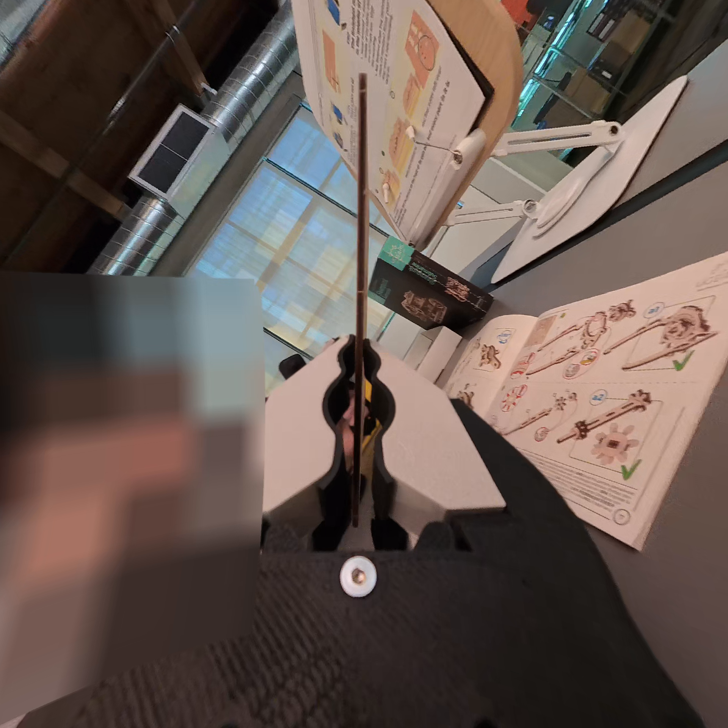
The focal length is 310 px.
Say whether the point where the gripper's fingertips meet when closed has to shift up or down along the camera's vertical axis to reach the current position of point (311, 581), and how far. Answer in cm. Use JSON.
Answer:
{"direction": "down", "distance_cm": 4.8}

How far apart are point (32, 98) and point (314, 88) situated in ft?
9.341

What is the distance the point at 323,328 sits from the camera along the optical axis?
10.610 ft

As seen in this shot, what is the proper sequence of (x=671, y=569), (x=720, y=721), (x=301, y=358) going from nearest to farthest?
(x=720, y=721) → (x=671, y=569) → (x=301, y=358)

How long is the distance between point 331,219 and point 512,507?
11.909 ft

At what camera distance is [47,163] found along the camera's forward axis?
1.963 metres

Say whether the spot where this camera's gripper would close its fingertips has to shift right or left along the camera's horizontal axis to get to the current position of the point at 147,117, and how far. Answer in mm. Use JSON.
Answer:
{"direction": "left", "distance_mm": 1854}

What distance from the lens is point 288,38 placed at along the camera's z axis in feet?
8.327

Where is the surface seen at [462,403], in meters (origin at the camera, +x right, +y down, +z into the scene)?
(0.030, 0.012, 0.093)

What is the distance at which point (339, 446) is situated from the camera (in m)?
0.078

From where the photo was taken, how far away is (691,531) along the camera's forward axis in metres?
0.100

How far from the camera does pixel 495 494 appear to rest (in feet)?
0.220

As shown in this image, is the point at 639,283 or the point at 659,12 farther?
the point at 659,12

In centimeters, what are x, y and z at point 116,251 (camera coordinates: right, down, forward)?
(-189.2, -86.0, 233.5)

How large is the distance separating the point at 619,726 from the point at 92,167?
3622mm

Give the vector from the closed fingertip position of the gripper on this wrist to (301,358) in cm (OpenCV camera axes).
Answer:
(-10.9, 0.4, 38.4)

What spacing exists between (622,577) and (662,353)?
102mm

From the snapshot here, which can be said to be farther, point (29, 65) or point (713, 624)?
point (29, 65)

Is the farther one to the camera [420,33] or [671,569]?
[420,33]

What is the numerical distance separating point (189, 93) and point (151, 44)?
36.5 centimetres

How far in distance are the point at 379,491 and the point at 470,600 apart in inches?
1.22

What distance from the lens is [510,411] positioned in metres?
0.232

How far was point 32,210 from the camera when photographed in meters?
2.230

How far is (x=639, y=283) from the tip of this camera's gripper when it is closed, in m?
0.174

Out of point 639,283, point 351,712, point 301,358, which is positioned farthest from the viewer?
point 301,358

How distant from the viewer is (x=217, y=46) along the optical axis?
2.794 meters

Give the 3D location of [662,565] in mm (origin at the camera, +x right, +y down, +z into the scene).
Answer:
(100, 67, 102)
